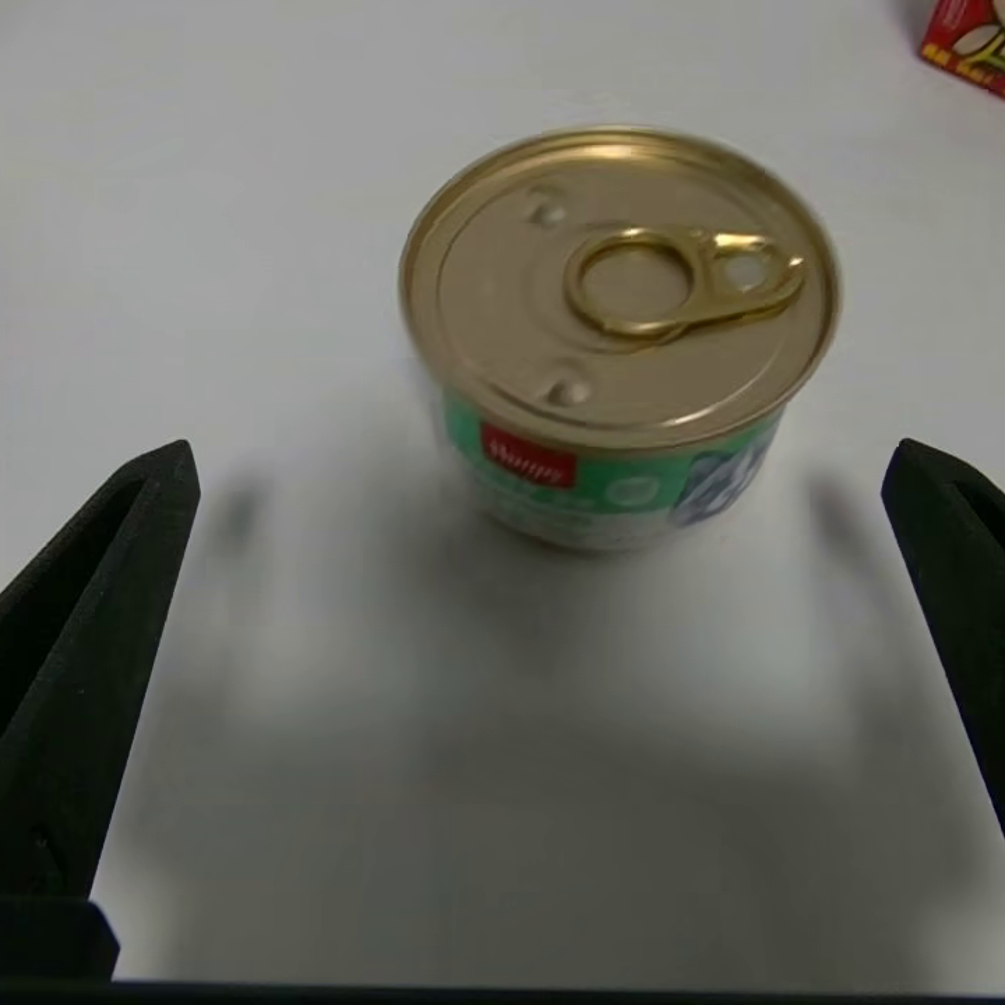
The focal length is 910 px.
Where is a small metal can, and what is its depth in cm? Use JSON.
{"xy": [623, 288], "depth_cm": 13.8}
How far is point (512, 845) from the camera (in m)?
0.13
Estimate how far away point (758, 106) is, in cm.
21.0
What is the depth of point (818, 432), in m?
0.16
